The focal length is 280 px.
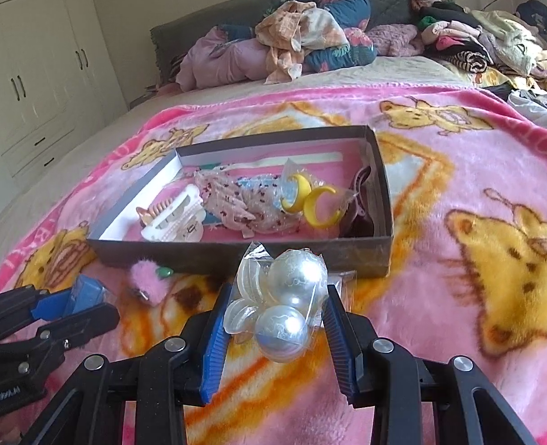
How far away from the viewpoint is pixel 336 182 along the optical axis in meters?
0.306

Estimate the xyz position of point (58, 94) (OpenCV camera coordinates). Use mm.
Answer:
(-1960, -1162, 1740)

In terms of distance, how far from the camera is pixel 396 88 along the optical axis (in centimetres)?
62.1

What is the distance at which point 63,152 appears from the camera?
1.911m

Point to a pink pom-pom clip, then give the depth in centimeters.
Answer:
(147, 277), 20.2 centimeters

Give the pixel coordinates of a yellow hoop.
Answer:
[319,208]

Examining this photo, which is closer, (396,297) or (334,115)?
(396,297)

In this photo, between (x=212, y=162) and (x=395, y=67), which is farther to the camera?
(x=395, y=67)

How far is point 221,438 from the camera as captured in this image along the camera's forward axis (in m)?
0.127

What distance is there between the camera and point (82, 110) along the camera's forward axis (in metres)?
2.053

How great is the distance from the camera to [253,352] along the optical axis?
173 millimetres

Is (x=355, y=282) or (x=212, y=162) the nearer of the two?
(x=355, y=282)

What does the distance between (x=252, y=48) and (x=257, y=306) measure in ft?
4.349

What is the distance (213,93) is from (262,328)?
1279mm

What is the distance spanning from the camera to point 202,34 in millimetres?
1772

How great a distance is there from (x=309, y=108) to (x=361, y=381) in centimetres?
56.4

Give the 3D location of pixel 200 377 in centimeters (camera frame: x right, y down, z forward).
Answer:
(-2.0, 4.3, 6.6)

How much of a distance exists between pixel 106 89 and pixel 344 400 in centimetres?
319.6

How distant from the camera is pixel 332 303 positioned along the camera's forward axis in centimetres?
10.1
